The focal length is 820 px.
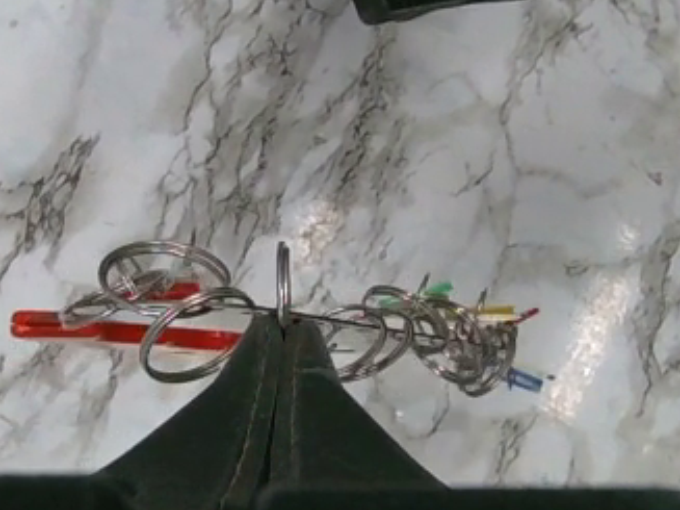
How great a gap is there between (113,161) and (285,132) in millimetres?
93

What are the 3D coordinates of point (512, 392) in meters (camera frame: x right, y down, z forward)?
(0.087, 0.069, 0.415)

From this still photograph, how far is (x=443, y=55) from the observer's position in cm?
45.0

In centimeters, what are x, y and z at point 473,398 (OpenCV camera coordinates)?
(6.6, 7.2, 41.1)

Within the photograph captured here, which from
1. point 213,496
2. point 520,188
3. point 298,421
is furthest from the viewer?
point 520,188

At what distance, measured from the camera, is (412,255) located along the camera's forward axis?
0.426 metres

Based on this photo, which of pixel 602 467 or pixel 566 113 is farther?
pixel 566 113

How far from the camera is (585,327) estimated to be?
0.424 m

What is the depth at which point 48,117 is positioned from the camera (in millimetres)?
429

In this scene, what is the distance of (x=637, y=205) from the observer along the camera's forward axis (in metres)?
0.439

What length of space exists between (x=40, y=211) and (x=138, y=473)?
0.368 metres

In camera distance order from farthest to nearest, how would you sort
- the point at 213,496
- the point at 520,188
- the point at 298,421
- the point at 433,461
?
the point at 520,188 → the point at 433,461 → the point at 298,421 → the point at 213,496

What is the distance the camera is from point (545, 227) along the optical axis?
0.433m

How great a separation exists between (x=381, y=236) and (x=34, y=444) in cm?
20.2

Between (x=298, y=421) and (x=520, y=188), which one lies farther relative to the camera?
(x=520, y=188)

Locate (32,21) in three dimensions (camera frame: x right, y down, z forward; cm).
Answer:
(-16.9, -12.8, 43.9)

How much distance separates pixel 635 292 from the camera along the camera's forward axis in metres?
0.430

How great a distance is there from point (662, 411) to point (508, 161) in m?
0.150

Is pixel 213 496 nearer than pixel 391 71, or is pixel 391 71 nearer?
pixel 213 496

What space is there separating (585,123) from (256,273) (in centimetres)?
19.7

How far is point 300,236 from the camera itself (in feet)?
1.394

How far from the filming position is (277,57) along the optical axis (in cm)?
44.4

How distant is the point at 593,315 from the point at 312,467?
14.51 inches
